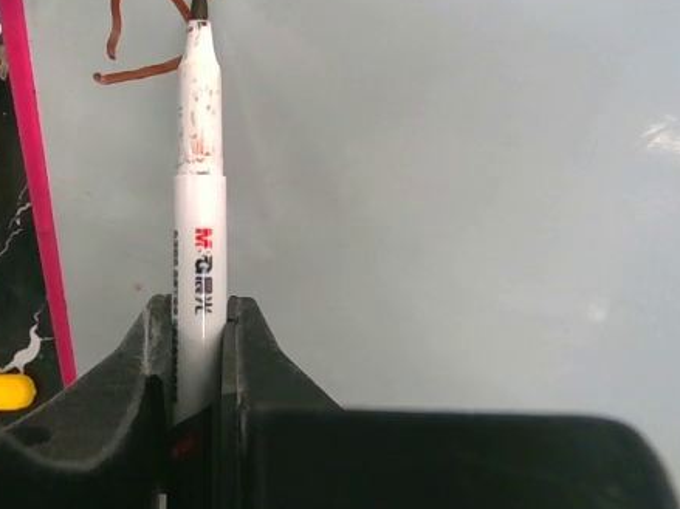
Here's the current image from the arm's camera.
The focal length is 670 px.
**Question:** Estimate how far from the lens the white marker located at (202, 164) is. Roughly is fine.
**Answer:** about 12 cm

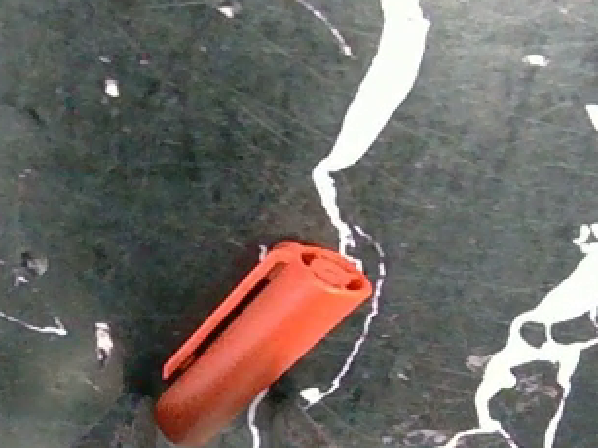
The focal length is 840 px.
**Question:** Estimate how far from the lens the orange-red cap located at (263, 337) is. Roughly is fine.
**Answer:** about 13 cm

